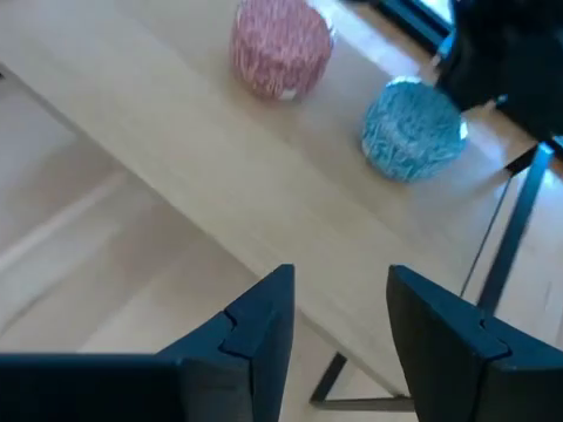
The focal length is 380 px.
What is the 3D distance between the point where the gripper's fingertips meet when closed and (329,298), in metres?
0.095

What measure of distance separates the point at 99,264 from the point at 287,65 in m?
0.219

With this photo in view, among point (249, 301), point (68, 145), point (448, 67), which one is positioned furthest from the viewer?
point (68, 145)

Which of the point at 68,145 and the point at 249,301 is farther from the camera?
the point at 68,145

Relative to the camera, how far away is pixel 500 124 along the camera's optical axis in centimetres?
55.2

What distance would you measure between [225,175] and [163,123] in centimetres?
4.6

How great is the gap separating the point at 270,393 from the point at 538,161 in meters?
0.262

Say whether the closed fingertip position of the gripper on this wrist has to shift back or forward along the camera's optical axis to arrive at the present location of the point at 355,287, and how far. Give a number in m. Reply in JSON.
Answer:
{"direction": "forward", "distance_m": 0.098}

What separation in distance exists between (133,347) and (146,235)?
93mm

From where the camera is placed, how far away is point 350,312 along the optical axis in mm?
199

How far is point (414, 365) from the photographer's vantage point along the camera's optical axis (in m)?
0.083

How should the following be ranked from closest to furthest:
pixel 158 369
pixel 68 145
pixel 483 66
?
pixel 158 369
pixel 483 66
pixel 68 145

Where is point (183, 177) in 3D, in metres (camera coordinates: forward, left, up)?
(0.206, 0.052, 0.018)

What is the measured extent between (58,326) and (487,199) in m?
0.326

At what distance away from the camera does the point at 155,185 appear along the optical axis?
0.655 ft

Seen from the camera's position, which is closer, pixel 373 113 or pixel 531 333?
pixel 373 113

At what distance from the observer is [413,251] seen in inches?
8.93

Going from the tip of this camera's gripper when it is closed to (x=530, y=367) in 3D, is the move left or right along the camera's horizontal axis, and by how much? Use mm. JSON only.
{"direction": "right", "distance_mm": 18}

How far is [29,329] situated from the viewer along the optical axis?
0.281 metres

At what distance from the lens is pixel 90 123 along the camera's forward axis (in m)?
0.205

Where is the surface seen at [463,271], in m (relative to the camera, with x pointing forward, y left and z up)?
(0.230, -0.114, -0.038)

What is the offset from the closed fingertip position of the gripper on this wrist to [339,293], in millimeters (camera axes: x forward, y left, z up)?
(94, -14, -24)

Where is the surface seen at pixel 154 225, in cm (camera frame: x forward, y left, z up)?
(34.0, 11.1, -1.3)

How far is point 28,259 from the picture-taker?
0.301 metres

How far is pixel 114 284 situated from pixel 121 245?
33 millimetres

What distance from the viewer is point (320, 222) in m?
0.218

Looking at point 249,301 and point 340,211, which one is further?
point 340,211
